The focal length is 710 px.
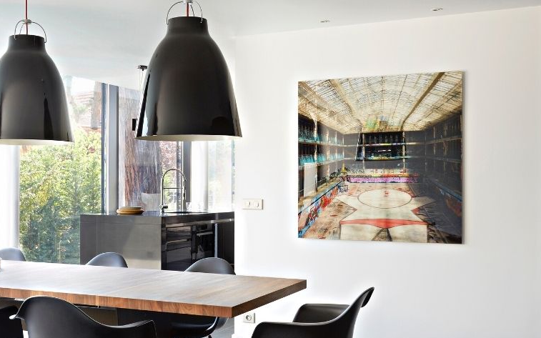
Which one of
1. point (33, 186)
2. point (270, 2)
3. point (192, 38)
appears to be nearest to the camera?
point (192, 38)

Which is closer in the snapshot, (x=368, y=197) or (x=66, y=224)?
(x=368, y=197)

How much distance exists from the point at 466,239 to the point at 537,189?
571 mm

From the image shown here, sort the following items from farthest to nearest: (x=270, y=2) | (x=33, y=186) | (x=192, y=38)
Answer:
(x=33, y=186) > (x=270, y=2) > (x=192, y=38)

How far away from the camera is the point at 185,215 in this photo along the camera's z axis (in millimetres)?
7169

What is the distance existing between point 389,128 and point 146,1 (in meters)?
1.98

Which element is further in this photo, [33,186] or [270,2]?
[33,186]

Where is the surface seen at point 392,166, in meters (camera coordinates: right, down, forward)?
(0.89, -0.01, 5.31)

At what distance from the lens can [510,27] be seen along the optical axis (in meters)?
5.03

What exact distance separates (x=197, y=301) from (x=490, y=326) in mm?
2764

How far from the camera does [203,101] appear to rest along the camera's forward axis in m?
3.11

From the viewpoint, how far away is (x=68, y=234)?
24.2 ft

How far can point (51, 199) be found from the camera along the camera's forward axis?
7.18m

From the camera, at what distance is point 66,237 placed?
735 cm

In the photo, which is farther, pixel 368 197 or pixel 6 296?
pixel 368 197

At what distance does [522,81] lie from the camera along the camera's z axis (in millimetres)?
5002

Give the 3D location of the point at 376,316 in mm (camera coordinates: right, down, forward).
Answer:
(788, 1101, 5311)

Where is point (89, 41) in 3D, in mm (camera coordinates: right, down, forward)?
(-1496, -1054, 5806)

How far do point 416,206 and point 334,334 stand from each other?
2294mm

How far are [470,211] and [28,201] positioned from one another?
419cm

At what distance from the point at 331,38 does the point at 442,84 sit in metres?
0.89

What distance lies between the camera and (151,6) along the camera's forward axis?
4.72 m

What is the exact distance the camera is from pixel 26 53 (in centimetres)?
369
